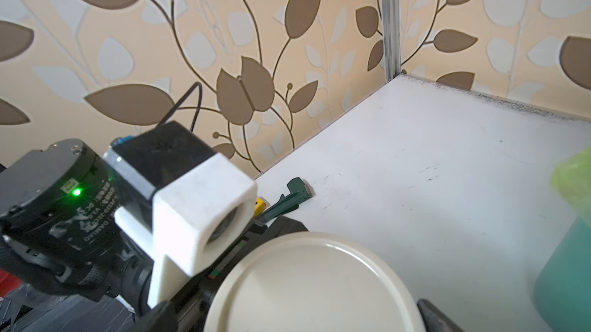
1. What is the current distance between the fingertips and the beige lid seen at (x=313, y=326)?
1.0 centimeters
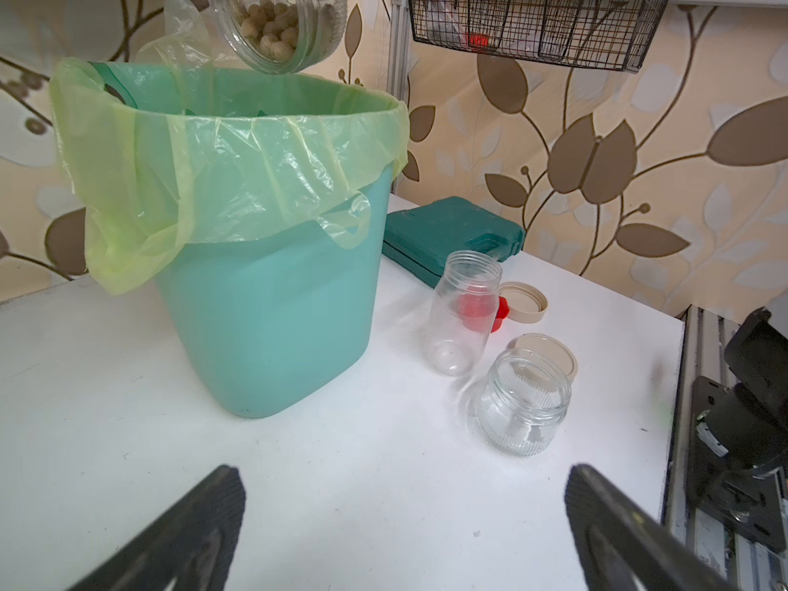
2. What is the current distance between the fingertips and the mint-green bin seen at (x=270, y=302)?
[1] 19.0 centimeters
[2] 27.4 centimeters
[1] 19.0 centimeters
